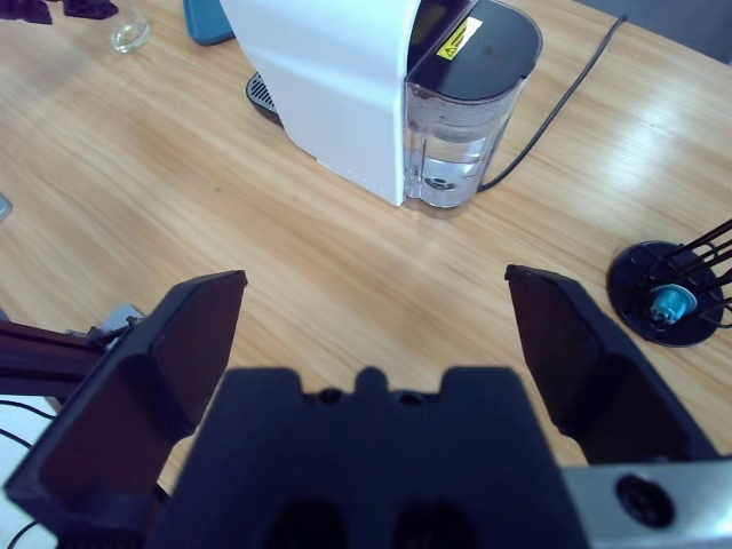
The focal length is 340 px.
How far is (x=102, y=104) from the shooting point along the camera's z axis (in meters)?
0.492

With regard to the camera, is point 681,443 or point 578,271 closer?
point 681,443

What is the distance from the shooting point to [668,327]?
0.309 metres

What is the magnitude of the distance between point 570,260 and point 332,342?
0.267 meters

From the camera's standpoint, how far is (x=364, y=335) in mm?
355

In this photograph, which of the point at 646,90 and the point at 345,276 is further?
the point at 646,90

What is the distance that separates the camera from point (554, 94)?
0.428m

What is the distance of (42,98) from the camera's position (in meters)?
0.510

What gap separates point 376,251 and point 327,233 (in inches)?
2.45

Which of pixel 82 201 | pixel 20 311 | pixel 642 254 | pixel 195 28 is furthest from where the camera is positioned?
pixel 195 28

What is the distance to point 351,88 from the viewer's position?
0.275 meters

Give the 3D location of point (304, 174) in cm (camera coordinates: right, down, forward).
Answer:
(-8.7, -14.4, 42.4)

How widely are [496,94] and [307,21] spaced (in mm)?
152

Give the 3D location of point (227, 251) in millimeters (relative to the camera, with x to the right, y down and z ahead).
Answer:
(-174, -46, 399)

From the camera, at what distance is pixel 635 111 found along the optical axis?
41.0 cm

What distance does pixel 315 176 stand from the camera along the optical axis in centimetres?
42.1

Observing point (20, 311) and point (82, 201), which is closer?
point (20, 311)

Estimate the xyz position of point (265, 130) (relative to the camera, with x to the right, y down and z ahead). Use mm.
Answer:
(-144, -211, 450)

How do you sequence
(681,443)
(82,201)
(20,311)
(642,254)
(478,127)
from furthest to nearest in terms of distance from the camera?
1. (82,201)
2. (20,311)
3. (642,254)
4. (478,127)
5. (681,443)

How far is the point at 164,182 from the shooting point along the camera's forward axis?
437mm

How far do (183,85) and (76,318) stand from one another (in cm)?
35.2

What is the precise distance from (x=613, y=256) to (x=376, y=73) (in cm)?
30.1

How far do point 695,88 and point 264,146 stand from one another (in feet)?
1.825
